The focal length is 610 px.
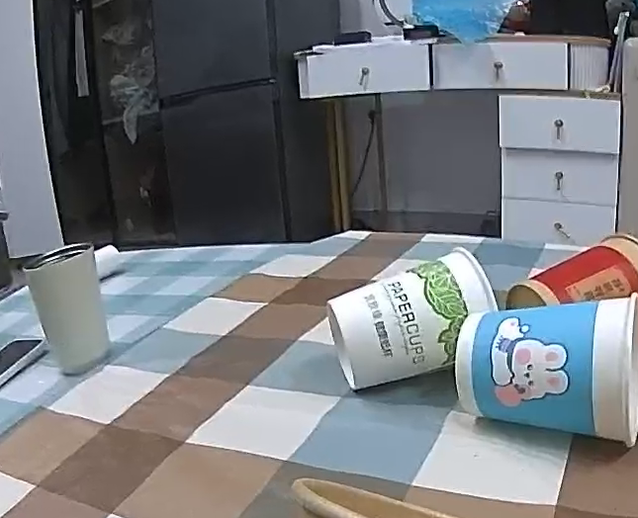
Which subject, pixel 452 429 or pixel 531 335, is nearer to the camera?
pixel 531 335

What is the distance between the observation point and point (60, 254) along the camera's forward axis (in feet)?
2.210

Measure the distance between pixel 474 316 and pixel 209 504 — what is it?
0.157 m

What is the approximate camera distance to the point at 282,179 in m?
2.052

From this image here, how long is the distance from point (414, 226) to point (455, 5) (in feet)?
3.015

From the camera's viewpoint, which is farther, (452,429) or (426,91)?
(426,91)

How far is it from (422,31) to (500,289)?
145.7 centimetres

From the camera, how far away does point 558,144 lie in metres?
1.632

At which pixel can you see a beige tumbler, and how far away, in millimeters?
(68,310), 638 millimeters

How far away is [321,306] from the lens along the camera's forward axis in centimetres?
48.6

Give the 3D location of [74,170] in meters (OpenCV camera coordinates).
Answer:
(-1.139, -0.462, 2.665)

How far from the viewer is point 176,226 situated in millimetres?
2308

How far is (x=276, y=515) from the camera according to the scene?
246 millimetres

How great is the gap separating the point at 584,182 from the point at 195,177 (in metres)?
1.329

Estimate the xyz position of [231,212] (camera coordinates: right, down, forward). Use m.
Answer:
(-0.313, -0.175, 2.169)

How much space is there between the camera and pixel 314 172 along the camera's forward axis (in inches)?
86.23

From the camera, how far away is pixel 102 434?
337mm

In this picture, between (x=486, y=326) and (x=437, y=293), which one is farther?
(x=437, y=293)
